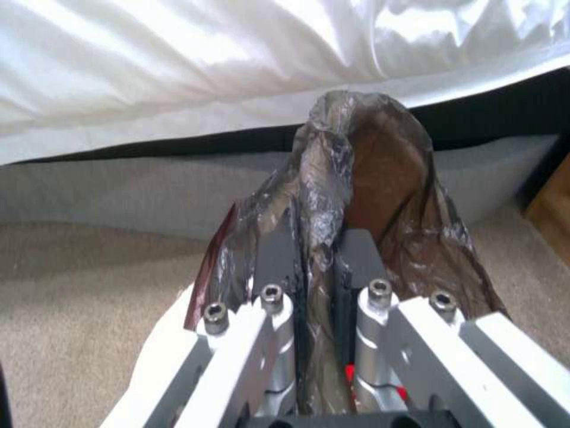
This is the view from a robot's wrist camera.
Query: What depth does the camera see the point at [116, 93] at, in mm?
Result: around 352mm
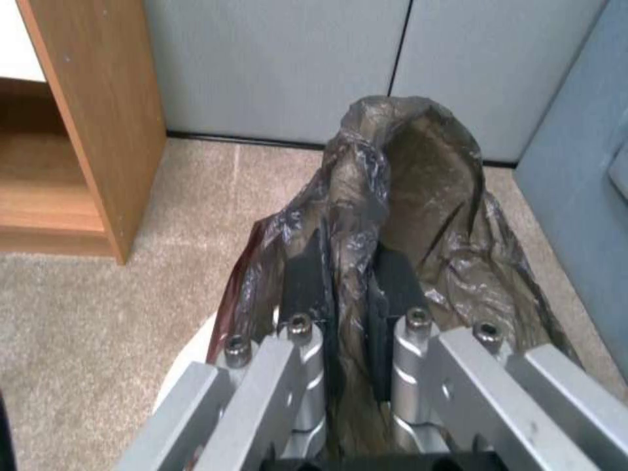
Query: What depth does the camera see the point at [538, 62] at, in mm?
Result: around 761mm
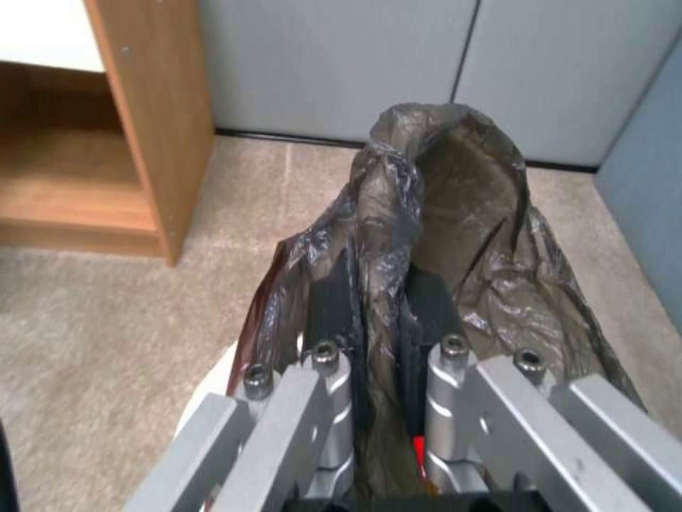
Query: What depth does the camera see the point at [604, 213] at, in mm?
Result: around 849mm
